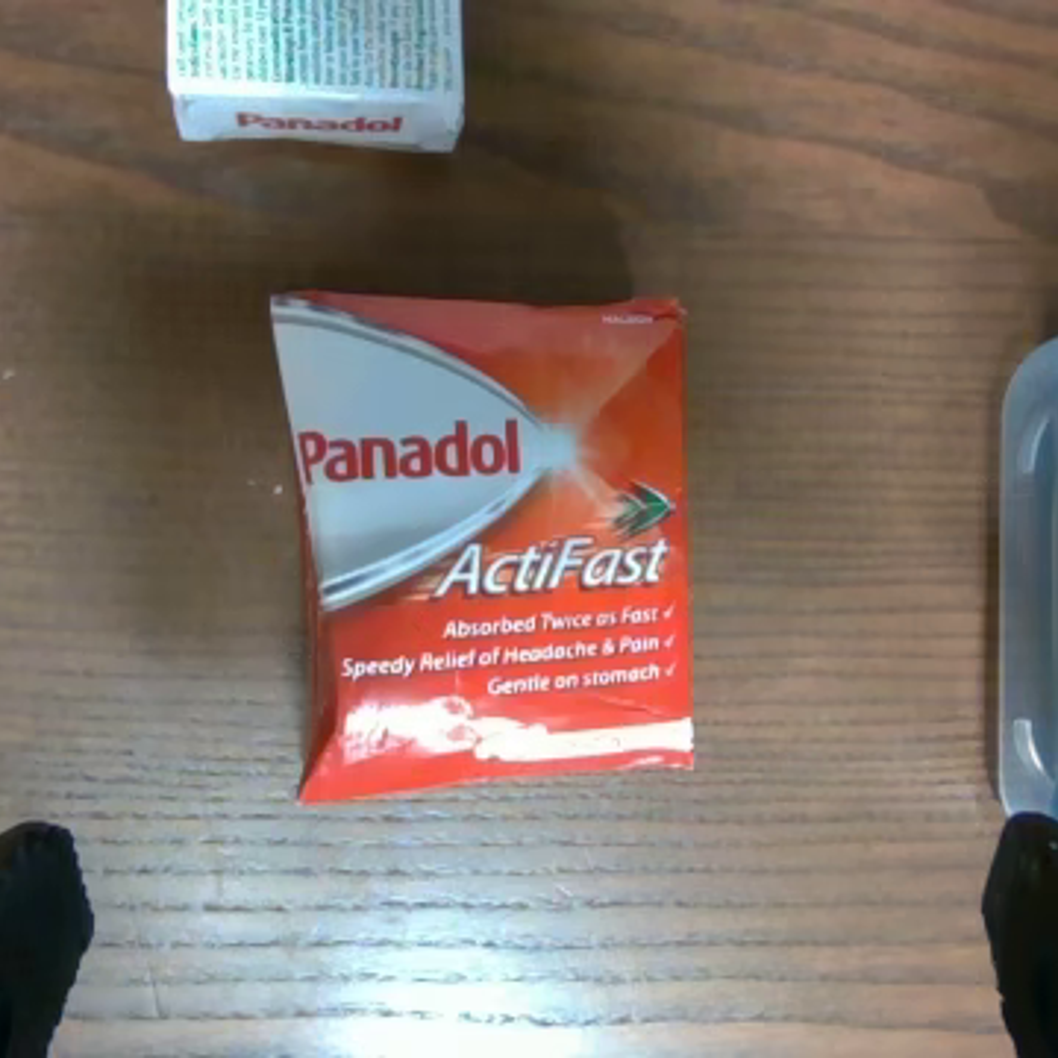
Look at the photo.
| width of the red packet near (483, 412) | 2.5 in |
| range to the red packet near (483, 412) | 6.1 in |
